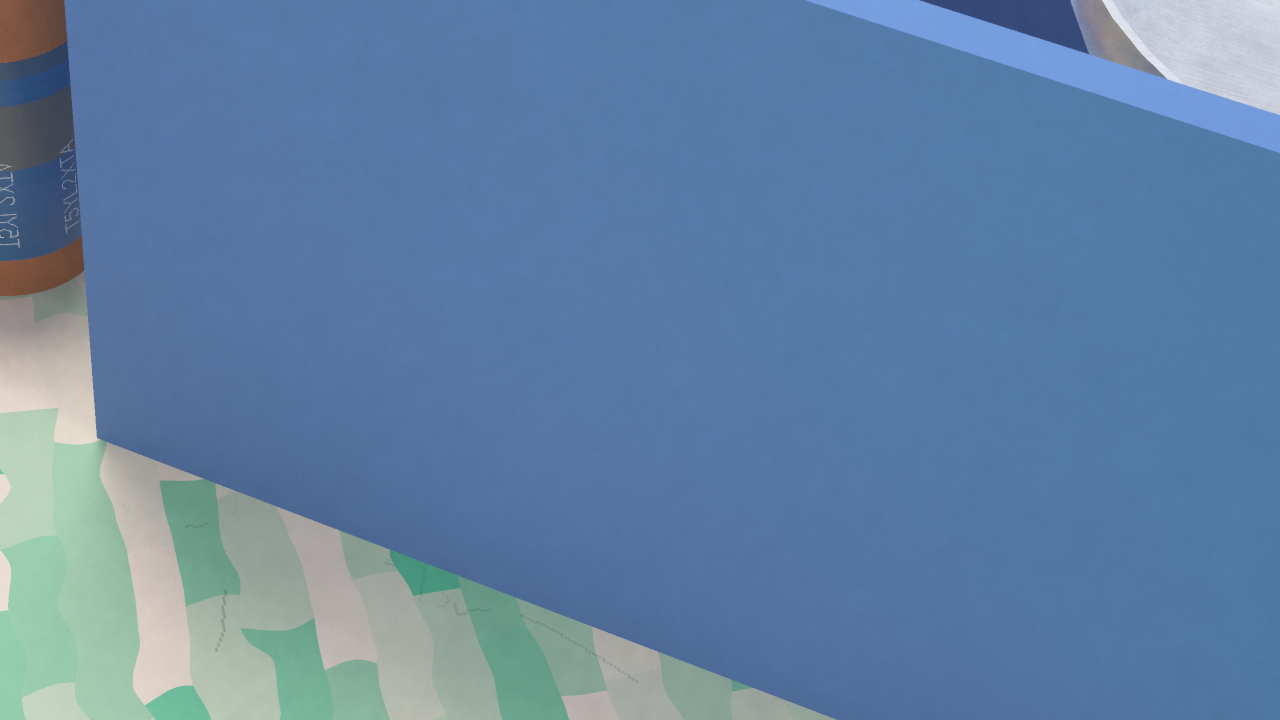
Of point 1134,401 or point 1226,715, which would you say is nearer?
point 1134,401

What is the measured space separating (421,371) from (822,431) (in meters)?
0.11

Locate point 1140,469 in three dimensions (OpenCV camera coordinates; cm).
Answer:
(11.6, 2.5, 44.9)

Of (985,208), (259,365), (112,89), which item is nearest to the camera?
(985,208)

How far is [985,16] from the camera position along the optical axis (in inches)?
28.15

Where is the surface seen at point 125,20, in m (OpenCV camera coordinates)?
(-0.125, -0.082, 0.470)

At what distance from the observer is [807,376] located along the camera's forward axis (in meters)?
0.47

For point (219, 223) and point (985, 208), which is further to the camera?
point (219, 223)

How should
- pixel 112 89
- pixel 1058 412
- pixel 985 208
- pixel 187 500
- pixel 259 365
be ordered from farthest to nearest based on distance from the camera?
pixel 187 500 → pixel 259 365 → pixel 112 89 → pixel 1058 412 → pixel 985 208

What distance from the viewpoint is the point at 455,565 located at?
1.834ft

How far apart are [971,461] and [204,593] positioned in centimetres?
22.0

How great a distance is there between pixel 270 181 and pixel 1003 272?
18.5 centimetres

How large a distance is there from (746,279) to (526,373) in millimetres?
74

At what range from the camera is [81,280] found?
2.056 feet

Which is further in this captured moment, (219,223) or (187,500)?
(187,500)

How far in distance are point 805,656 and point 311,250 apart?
6.81 inches

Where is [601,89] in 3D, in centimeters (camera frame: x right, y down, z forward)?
(-0.9, -6.1, 43.4)

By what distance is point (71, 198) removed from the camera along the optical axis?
23.83 inches

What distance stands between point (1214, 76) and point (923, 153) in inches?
7.23

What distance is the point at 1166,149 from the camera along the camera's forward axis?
394 millimetres

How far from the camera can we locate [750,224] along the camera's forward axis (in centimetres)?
44.3

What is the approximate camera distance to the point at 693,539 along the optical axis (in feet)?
1.70

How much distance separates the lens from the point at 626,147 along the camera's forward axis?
441 mm
